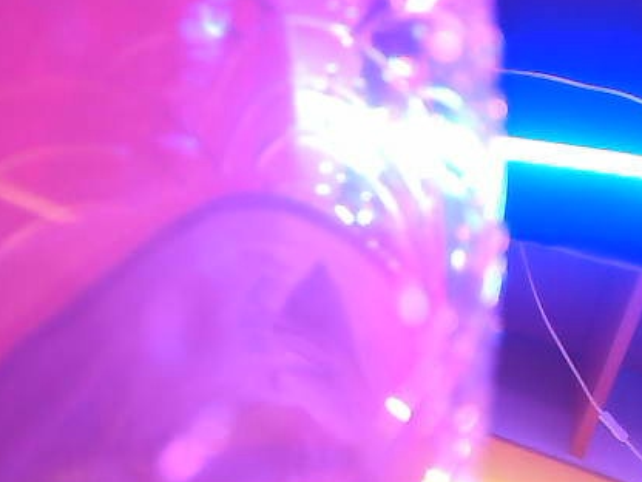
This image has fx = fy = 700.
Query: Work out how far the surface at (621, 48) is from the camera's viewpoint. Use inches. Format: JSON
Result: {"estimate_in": 37.6}
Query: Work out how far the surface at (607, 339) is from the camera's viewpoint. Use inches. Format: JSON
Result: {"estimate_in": 51.9}
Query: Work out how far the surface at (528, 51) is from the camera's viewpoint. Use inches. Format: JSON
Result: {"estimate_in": 38.9}
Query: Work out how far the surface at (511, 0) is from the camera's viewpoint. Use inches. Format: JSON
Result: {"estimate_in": 38.6}
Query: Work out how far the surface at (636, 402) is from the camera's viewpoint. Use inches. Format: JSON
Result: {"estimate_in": 59.7}
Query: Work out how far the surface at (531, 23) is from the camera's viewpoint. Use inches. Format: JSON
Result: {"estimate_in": 38.5}
